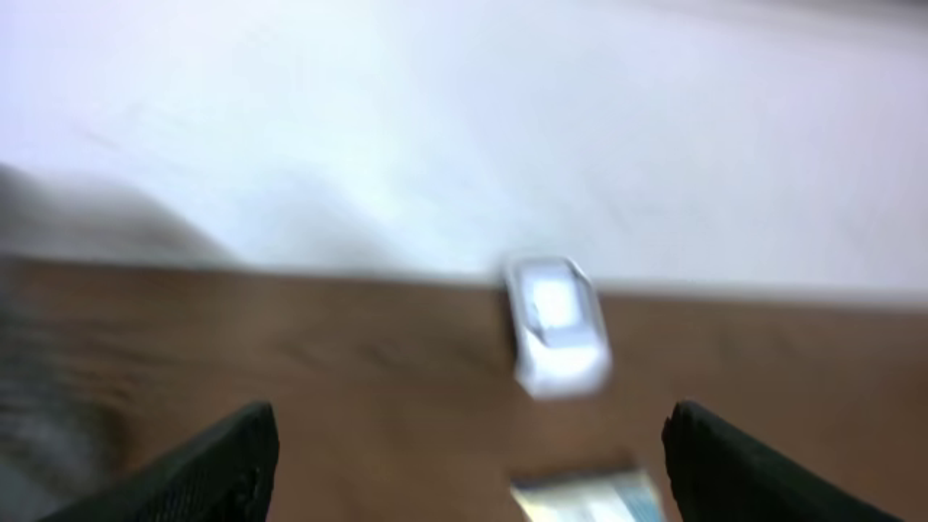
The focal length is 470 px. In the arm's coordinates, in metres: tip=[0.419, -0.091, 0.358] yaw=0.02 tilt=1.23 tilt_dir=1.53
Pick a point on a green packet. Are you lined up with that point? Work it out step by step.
Green packet: pixel (614, 495)
Where the gripper would land if lowered vertically: below the picture
Gap right in the picture ≈ 0.213 m
Gap up in the picture ≈ 0.112 m
Picture right, in the arm's axes = (cos(yaw), sin(yaw)) = (cos(0.02), sin(0.02)) = (1.000, 0.020)
Picture up, in the arm's axes = (-sin(yaw), cos(yaw)) = (-0.020, 1.000)
Move = gap right × picture right + gap up × picture up = 0.213 × (1.000, 0.020) + 0.112 × (-0.020, 1.000) = (0.211, 0.116) m
Target = tip + move = (0.419, -0.091) + (0.211, 0.116) = (0.630, 0.025) m
Distance to move = √(0.211² + 0.116²) = 0.241 m
Lined up (within 0.02 m)? 0.241 ≥ 0.02, so no
